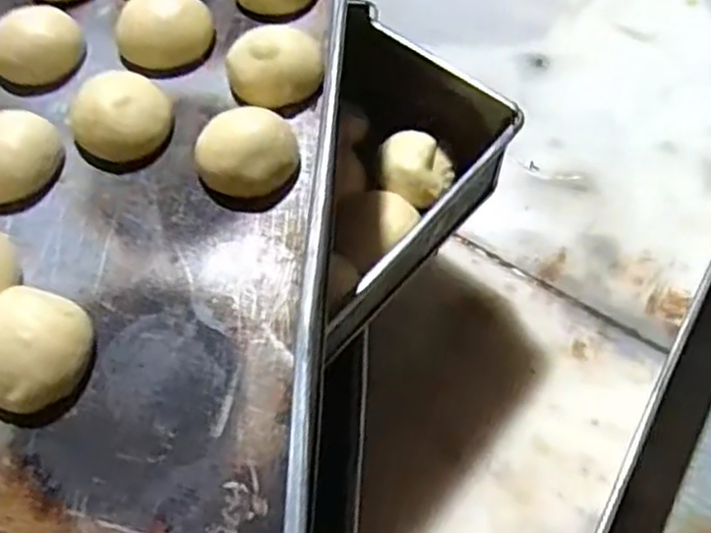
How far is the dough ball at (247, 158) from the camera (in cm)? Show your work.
Edge pixels: (194, 153), (299, 153)
Physical size ≈ 4.9 cm
Apparent size = 299 − 194 = 105 px
Focal length ≈ 720 px
Depth = focal length × physical size ÷ apparent size = 720 × 4.9 ÷ 105 = 33.6 cm
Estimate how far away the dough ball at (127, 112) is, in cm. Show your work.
Edge pixels: (68, 118), (173, 118)
Physical size ≈ 5.3 cm
Apparent size = 173 − 68 = 105 px
Depth = focal length × physical size ÷ apparent size = 720 × 5.3 ÷ 105 = 36.3 cm
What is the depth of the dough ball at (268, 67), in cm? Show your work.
Edge pixels: (225, 67), (324, 67)
Physical size ≈ 5.0 cm
Apparent size = 324 − 225 = 99 px
Depth = focal length × physical size ÷ apparent size = 720 × 5.0 ÷ 99 = 36.4 cm
